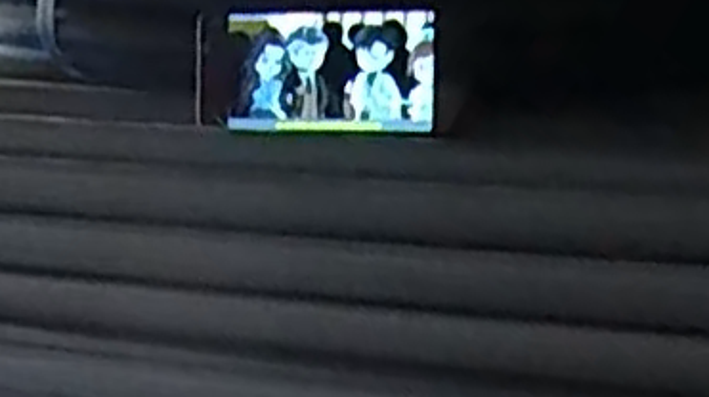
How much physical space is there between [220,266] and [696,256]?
263 mm

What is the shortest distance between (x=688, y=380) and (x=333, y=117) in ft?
0.826

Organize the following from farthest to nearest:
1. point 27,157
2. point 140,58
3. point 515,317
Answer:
1. point 140,58
2. point 27,157
3. point 515,317

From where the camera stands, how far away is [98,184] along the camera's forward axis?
62.6 centimetres

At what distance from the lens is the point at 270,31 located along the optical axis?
654 millimetres

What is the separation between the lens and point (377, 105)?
0.644 metres

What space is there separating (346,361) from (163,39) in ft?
0.887

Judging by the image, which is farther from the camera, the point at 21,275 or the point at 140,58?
the point at 140,58

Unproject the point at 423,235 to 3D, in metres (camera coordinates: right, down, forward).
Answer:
(0.038, 0.021, 0.603)

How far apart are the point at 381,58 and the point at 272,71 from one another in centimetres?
6.7

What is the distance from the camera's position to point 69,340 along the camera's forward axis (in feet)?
2.170

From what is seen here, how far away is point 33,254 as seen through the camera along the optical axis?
0.655 m

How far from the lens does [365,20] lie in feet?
2.106

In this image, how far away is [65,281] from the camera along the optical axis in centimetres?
65.6

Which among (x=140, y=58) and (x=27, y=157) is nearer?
(x=27, y=157)

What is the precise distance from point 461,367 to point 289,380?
0.330 ft

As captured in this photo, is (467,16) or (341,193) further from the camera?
(467,16)

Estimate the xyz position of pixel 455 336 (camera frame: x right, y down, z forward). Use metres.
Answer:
(0.057, 0.079, 0.616)

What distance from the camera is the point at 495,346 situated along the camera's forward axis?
0.612 meters

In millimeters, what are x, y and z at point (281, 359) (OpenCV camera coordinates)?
(-42, 94, 632)

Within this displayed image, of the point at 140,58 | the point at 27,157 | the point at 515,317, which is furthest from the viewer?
the point at 140,58

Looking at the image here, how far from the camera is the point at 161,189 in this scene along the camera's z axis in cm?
61.8

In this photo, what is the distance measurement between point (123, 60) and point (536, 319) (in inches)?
13.30
